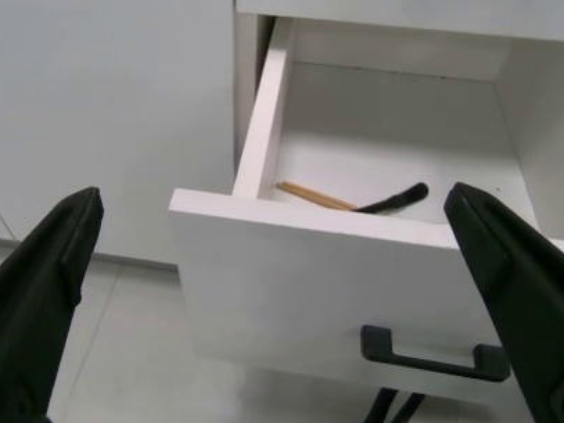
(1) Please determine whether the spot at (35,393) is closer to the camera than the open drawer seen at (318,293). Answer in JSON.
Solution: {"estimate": true}
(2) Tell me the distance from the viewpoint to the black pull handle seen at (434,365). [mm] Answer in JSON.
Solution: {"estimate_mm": 327}
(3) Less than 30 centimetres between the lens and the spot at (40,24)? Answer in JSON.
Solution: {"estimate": false}
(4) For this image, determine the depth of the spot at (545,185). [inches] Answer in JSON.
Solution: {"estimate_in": 19.6}
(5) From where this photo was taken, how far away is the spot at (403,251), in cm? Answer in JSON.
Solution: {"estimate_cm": 25.7}
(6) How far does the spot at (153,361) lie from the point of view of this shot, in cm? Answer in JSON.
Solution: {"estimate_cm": 69.9}
